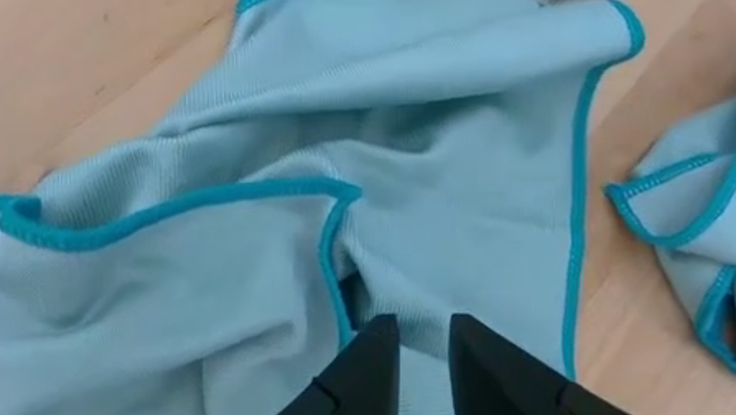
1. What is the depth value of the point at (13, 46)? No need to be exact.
Approximately 0.19 m.
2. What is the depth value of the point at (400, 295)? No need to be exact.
Approximately 0.17 m.
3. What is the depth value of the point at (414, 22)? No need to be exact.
Approximately 0.23 m.
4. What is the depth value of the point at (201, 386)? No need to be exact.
Approximately 0.15 m.
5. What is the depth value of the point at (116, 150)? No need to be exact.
Approximately 0.16 m.
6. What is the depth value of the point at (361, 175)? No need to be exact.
Approximately 0.19 m.
